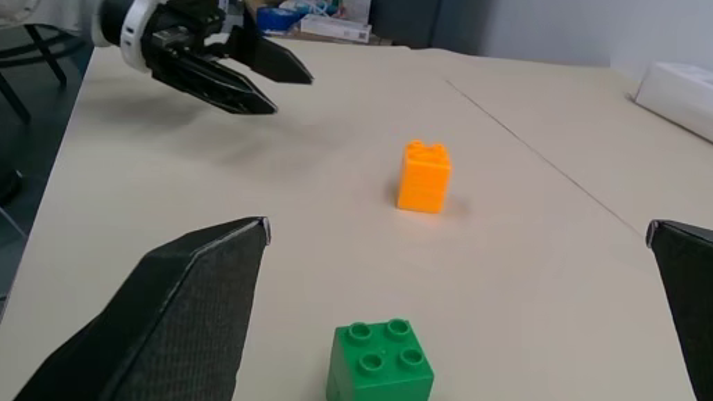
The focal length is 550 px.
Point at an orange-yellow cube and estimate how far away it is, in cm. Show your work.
Location: (423, 175)
Edges: (419, 211), (429, 145)
Apparent size = sqrt((429 - 419)^2 + (211 - 145)^2) = 67 px
True size: about 4.6 cm
Depth = focal length * true size / apparent size = 550 * 4.6 / 67 = 37.8 cm
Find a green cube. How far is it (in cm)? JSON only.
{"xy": [380, 382], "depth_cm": 19.2}
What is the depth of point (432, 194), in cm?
37.4
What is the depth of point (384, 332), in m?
0.21
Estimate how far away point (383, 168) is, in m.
0.43
